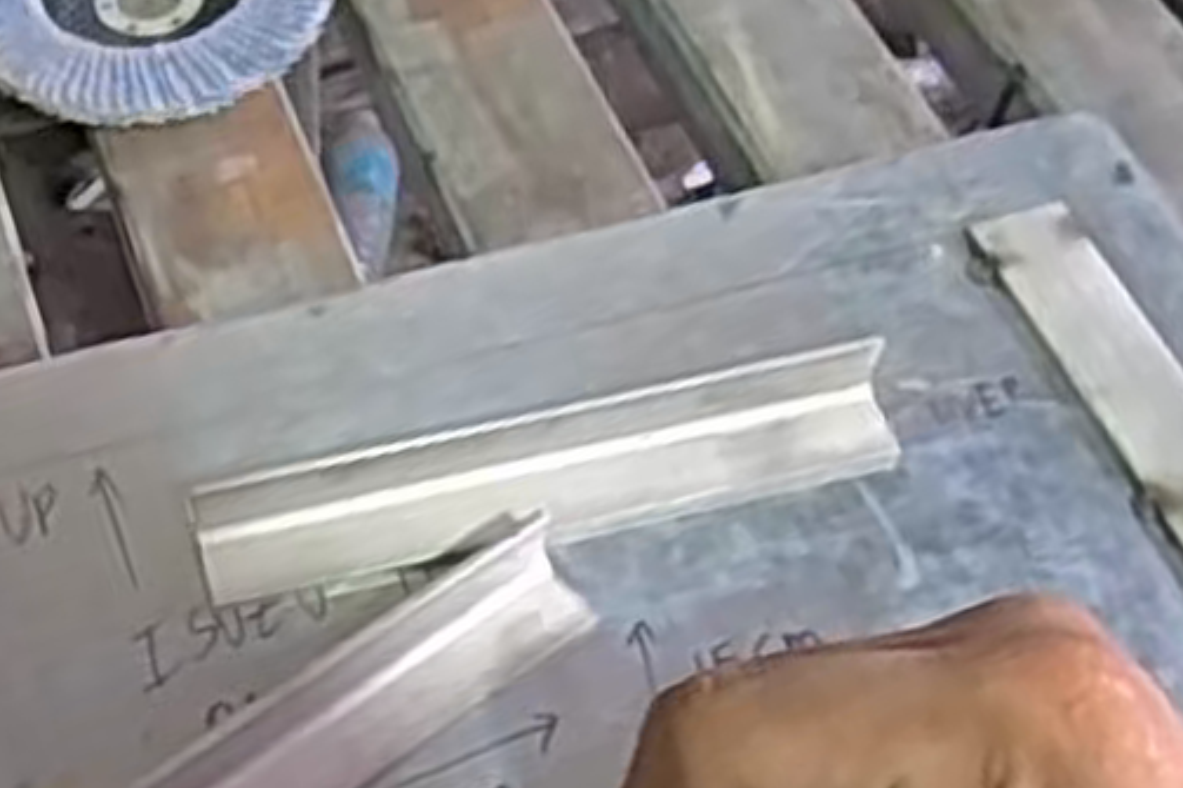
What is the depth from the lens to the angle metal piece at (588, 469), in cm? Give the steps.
Edge pixels: (197, 555), (881, 406)
Real size across the line of sight ≈ 14.7 cm
Apparent size = √((881 − 197)² + (555 − 406)²) = 700 px
Focal length ≈ 1810 px
Depth = focal length × real size ÷ apparent size = 1810 × 14.7 ÷ 700 = 38.0 cm
